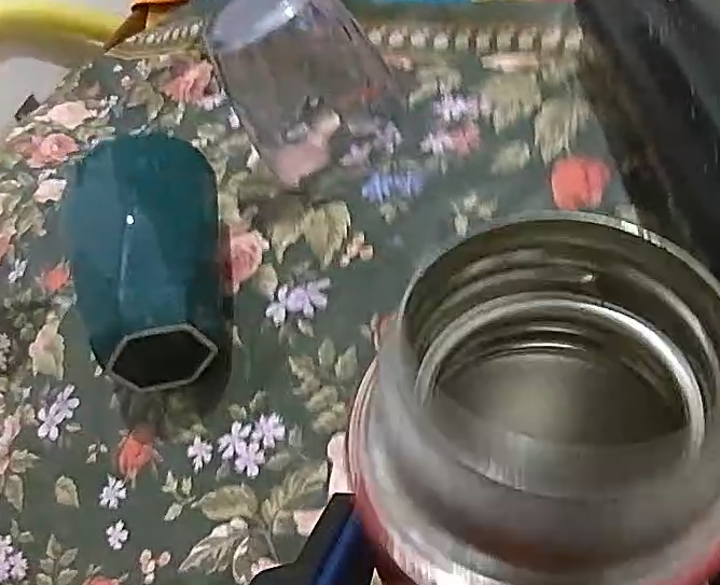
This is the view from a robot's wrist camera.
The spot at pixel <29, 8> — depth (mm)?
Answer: It's 1166 mm away.
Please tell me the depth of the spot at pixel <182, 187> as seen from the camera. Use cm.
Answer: Depth: 26.6 cm.
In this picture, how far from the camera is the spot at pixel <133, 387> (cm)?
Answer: Close to 25.7 cm.
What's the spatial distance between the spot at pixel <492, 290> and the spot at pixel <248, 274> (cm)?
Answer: Roughly 20.9 cm.
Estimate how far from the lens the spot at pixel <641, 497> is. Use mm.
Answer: Somewhere near 73 mm.
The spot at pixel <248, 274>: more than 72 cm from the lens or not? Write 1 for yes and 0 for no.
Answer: 0
